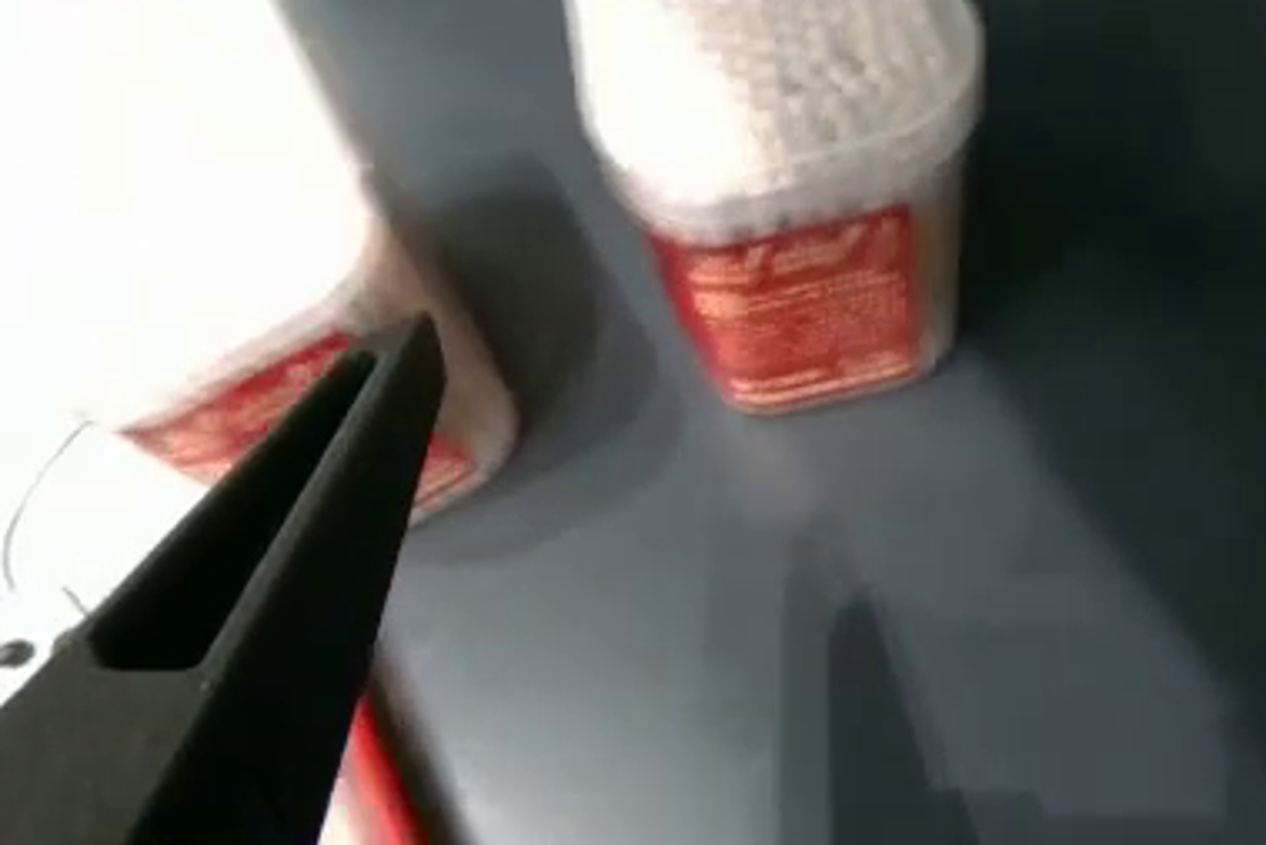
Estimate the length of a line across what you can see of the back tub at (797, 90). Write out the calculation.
Actual span ≈ 6.6 cm
Opposite edges: (592, 142), (984, 44)
Span in the image = sqrt((984 - 592)^2 + (142 - 44)^2) = 404 px
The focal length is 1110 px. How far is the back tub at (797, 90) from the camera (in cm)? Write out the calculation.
Depth = focal length * actual span / span in the image = 1110 * 6.6 / 404 = 18.1 cm
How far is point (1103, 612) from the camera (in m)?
0.197
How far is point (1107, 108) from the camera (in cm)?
25.4
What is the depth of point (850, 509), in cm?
21.6
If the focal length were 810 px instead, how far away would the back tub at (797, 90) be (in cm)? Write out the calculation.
Depth = focal length * actual span / span in the image = 810 * 6.6 / 404 = 13.2 cm
